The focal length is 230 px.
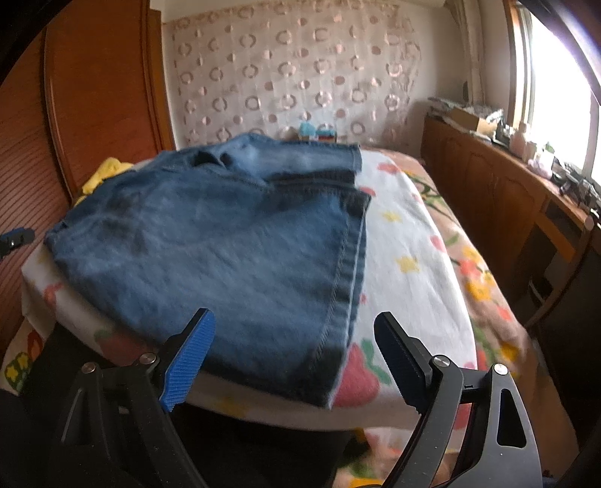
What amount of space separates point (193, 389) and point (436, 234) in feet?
0.895

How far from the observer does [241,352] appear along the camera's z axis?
115 millimetres

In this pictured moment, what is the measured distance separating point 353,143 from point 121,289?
2.155 metres

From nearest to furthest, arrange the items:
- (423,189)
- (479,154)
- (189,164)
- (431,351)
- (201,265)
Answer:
(431,351), (201,265), (189,164), (423,189), (479,154)

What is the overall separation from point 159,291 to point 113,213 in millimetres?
198

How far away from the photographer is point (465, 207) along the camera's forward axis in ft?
4.055

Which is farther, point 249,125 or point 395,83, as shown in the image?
point 249,125

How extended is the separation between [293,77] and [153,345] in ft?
7.037

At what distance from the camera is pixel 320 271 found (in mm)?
183

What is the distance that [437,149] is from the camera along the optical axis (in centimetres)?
154.8

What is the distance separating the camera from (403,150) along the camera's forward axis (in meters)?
1.877

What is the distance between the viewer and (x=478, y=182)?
106.9 cm

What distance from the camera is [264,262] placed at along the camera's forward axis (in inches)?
7.31

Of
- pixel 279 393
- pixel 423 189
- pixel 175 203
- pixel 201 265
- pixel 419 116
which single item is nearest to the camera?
pixel 279 393

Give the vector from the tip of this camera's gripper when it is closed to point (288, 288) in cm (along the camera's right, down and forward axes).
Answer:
(-0.5, -0.7, 4.0)

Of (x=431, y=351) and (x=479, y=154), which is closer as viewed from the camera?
(x=431, y=351)

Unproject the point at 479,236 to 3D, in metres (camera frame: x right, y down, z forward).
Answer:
(1.142, -0.077, 1.091)

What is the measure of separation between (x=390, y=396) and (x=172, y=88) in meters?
2.593

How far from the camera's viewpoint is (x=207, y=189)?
26.3 centimetres

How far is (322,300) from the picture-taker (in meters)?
0.159

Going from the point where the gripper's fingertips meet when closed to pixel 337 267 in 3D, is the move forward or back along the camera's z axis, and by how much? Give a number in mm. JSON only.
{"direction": "forward", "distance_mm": 55}

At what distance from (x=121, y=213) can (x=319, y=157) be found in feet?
1.121

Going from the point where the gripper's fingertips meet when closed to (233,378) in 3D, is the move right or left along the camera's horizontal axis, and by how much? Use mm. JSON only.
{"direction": "left", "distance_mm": 35}

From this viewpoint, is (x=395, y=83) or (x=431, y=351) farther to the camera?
(x=395, y=83)

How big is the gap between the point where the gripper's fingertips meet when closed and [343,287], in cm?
5.3

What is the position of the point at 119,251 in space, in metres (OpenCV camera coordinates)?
(-0.199, 0.003, 0.208)

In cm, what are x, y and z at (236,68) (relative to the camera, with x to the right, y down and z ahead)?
(-51.3, -160.6, 154.6)
